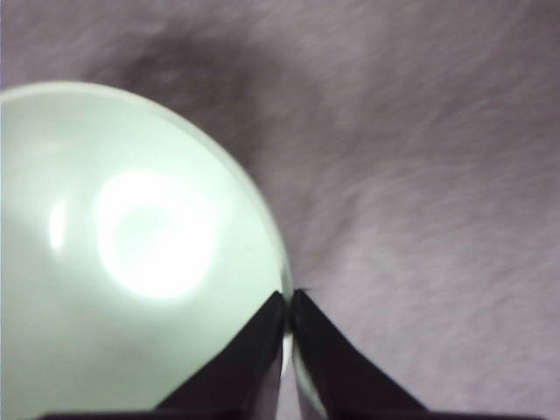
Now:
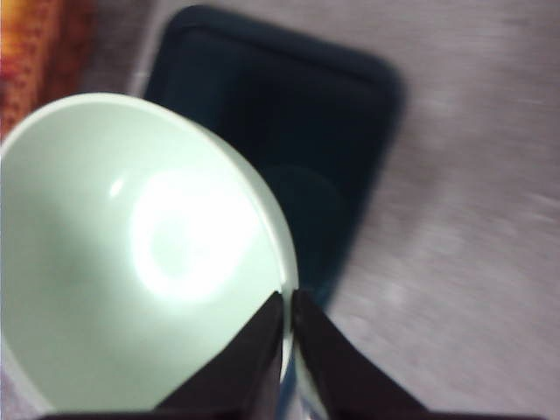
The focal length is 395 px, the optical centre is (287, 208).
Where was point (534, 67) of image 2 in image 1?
out of view
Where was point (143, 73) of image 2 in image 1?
out of view
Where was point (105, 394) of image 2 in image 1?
out of view
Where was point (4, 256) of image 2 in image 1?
out of view
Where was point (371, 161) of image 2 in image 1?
out of view
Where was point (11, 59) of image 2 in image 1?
out of view
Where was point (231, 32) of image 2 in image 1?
out of view
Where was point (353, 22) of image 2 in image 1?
out of view
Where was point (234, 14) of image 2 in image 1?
out of view
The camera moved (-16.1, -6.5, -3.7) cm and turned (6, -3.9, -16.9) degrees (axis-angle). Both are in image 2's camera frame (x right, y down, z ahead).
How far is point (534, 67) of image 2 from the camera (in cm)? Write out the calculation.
Same point in image 1: out of view, so can't triangulate
Depth by eye ≈ 21.2 cm
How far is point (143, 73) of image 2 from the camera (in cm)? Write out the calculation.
Same point in image 1: out of view, so can't triangulate
Depth by eye ≈ 26.6 cm
